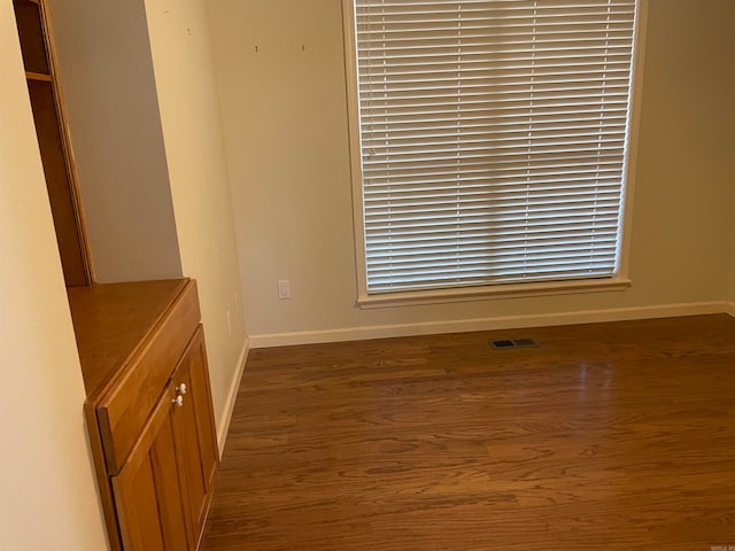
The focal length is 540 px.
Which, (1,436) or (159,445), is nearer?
(1,436)

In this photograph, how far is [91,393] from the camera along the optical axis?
3.58ft

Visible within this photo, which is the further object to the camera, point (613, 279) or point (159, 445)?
point (613, 279)

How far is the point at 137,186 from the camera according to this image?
1767 millimetres

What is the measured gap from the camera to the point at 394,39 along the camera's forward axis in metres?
2.94

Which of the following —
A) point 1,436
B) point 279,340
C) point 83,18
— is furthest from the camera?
point 279,340

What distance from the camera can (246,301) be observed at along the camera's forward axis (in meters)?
3.24

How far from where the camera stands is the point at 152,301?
1.62 meters

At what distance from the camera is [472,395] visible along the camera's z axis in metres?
2.65

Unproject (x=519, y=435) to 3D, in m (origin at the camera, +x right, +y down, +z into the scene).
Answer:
(0.65, 0.69, 2.31)

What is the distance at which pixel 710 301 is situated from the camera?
357 cm

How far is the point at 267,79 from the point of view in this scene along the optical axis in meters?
2.91

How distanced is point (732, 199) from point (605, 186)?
2.73 feet

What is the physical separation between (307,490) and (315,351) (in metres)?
1.27

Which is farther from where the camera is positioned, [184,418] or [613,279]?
[613,279]

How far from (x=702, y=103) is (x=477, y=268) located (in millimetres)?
1625

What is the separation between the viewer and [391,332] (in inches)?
134

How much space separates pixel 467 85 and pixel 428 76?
0.23m

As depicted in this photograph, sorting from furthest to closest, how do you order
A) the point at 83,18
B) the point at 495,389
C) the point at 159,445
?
the point at 495,389
the point at 83,18
the point at 159,445

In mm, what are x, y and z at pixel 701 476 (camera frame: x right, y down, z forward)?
(1237, 748, 2000)

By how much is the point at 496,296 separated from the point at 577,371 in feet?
2.41

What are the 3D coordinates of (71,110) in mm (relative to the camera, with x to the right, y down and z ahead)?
(-931, -519, 1698)

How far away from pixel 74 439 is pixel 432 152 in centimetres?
254
